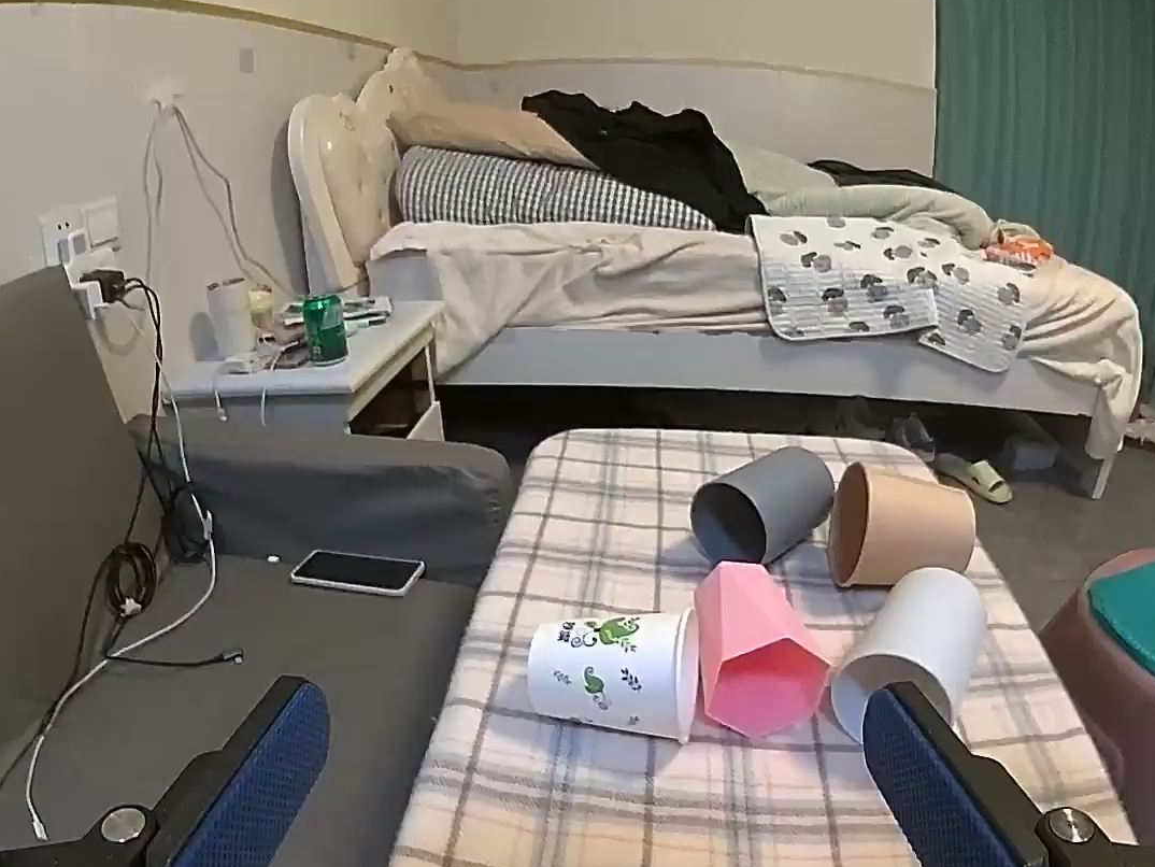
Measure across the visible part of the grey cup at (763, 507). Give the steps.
Real size ≈ 7.0 cm
Edge pixels: (744, 465), (786, 554)
Size in the image = √((786 − 744)² + (554 − 465)²) = 98 px
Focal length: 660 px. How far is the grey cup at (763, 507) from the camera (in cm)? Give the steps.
Distance from the camera = focal length × real size / size in the image = 660 × 7.0 / 98 = 47.1 cm
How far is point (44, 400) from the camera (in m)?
0.588
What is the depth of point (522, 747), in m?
0.338
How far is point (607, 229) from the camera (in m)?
1.413
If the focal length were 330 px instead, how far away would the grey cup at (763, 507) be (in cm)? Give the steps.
Distance from the camera = focal length × real size / size in the image = 330 × 7.0 / 98 = 23.6 cm
